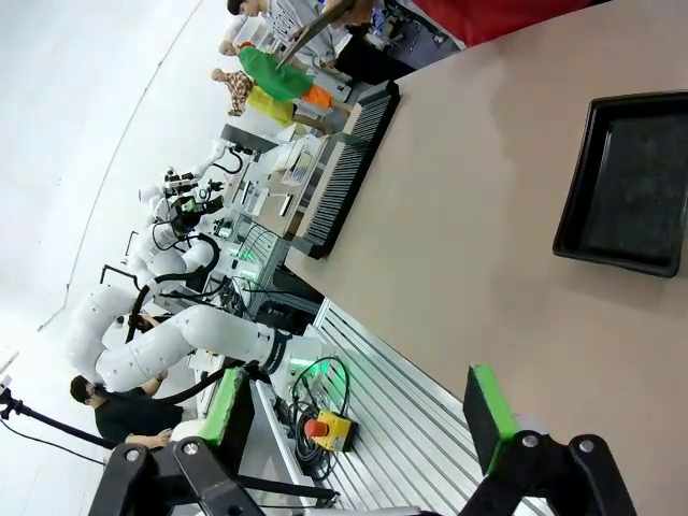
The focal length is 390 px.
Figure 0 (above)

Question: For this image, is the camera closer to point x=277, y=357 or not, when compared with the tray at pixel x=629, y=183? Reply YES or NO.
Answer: NO.

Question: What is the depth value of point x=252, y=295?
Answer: 206 centimetres.

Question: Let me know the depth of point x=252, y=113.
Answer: 520 centimetres.

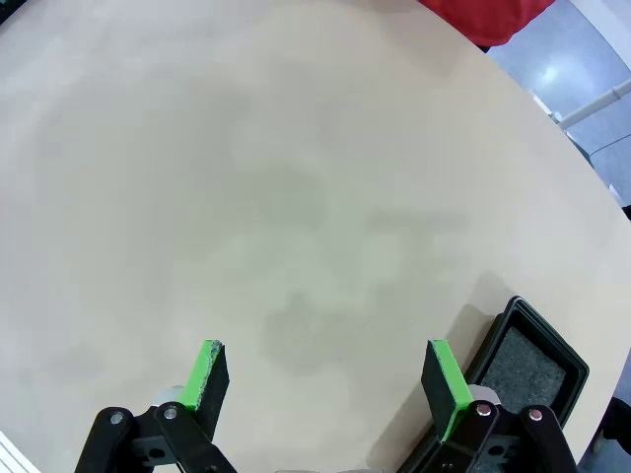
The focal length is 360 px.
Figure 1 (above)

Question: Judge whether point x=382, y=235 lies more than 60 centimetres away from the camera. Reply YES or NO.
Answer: NO.

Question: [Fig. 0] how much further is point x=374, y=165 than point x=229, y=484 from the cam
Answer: 79 centimetres.

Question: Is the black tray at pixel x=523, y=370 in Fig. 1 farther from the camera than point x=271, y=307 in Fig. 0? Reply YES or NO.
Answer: NO.

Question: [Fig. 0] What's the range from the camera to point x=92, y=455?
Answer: 244 centimetres.

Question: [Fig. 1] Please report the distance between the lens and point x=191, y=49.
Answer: 26 centimetres.

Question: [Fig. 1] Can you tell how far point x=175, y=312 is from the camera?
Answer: 23 centimetres.

